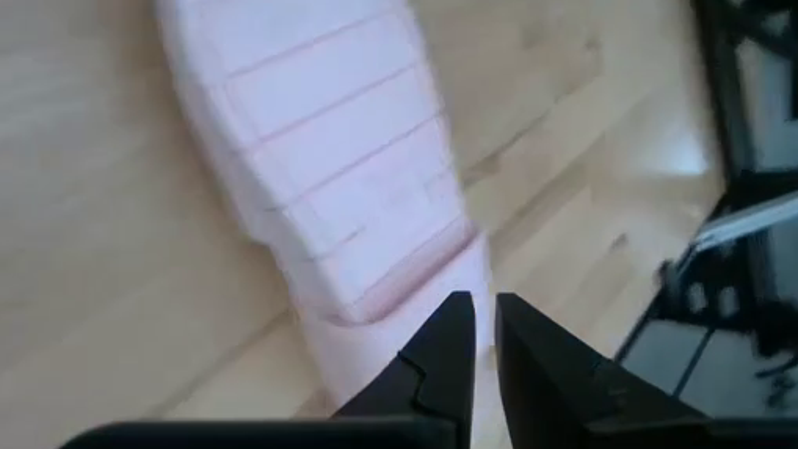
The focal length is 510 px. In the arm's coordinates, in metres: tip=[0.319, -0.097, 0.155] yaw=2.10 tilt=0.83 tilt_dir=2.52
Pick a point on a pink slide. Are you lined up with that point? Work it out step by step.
Pink slide: at (293, 43)
Where the gripper would land, going straight down: (210, 262)
Error right in the picture: about 0.012 m
Error up in the picture: about 0.086 m
Picture right, in the arm's axes = (cos(yaw), sin(yaw)) = (cos(2.10), sin(2.10)) = (-0.505, 0.863)
Picture up, in the arm's axes = (-sin(yaw), cos(yaw)) = (-0.863, -0.505)
Move = error right * picture right + error up * picture up = 0.012 * (-0.505, 0.863) + 0.086 * (-0.863, -0.505) = (-0.080, -0.033) m
Target = tip + move = (0.319, -0.097) + (-0.080, -0.033) = (0.239, -0.130) m
Distance to move = sqrt((-0.080)^2 + (-0.033)^2) = 0.087 m
Lined up (within 0.02 m)? 0.087 >= 0.02, so no
